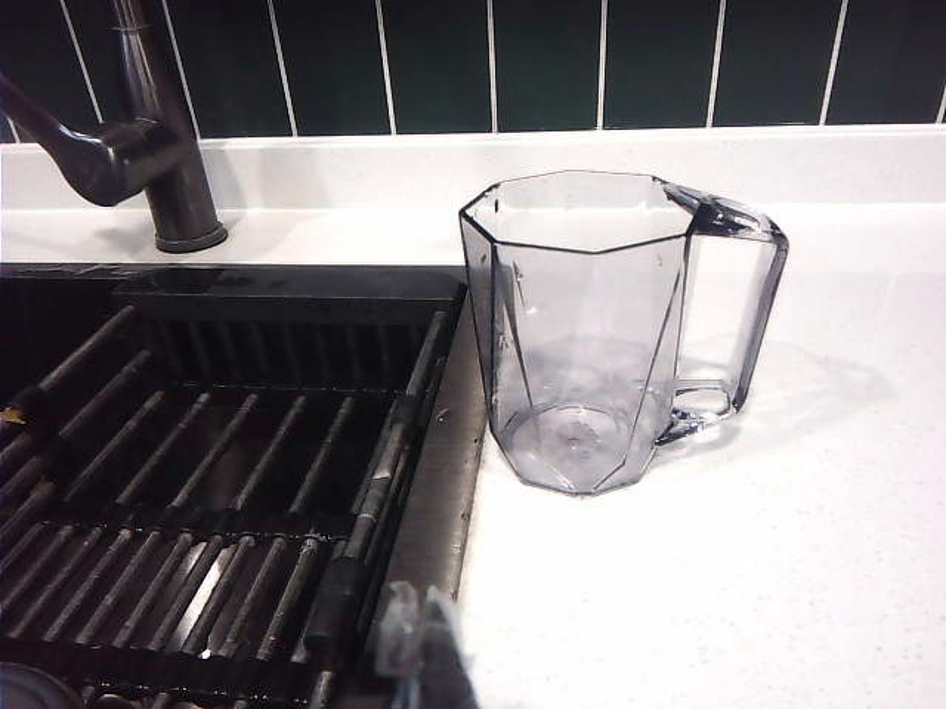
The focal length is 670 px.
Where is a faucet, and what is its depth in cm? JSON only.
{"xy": [113, 161], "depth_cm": 39.2}
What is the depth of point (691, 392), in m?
0.306
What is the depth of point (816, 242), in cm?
44.3
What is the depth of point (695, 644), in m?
0.198
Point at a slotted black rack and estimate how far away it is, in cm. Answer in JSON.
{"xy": [204, 471], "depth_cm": 37.1}
